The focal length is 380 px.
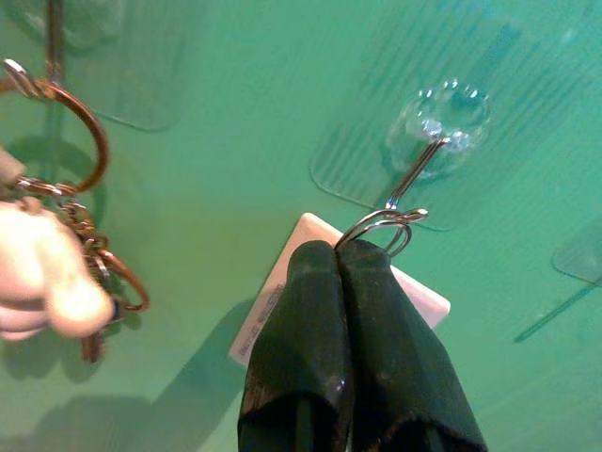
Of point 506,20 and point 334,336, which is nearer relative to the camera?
point 334,336

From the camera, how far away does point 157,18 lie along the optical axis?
0.090 meters

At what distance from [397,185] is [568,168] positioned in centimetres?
4.9

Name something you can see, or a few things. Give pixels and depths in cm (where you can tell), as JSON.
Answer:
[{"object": "white rectangular tag", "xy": [269, 297], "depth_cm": 14.1}, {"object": "silver key ring", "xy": [385, 227]}]

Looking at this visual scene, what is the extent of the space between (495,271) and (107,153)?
0.437ft

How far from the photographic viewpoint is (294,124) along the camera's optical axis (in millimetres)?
105

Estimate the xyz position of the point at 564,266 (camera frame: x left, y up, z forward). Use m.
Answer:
(-0.094, -0.015, 0.137)

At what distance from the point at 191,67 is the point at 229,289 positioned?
7.9 cm

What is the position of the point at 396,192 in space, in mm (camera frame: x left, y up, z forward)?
(-28, 10, 115)

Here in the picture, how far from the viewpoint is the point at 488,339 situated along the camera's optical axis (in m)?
0.169

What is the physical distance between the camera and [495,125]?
103 millimetres

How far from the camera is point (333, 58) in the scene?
0.095m

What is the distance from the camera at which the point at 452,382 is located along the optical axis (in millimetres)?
62

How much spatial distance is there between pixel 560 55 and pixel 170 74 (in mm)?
96

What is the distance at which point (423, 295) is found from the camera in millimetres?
141

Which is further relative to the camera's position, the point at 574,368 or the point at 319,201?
the point at 574,368

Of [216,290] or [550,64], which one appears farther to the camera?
[216,290]

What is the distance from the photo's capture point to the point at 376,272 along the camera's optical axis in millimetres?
81
